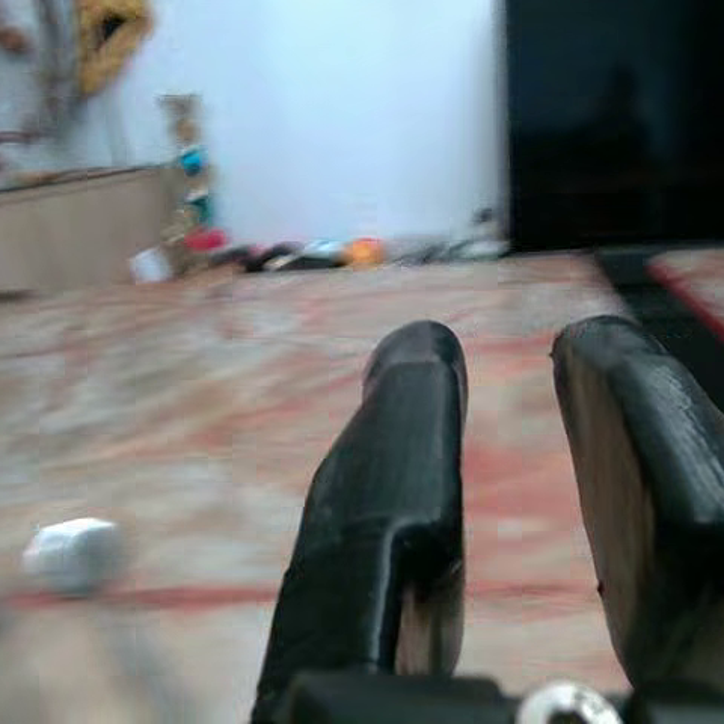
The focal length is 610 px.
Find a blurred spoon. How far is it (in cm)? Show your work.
Pixel: (77, 554)
Endpoints: (75, 519), (75, 596)
Size in pixels = 596 − 519 = 77 px
True size ≈ 3.6 cm
Depth = focal length × true size / size in pixels = 610 × 3.6 / 77 = 28.5 cm
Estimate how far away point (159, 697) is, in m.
0.231
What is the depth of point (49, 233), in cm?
94.2
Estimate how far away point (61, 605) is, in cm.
28.3
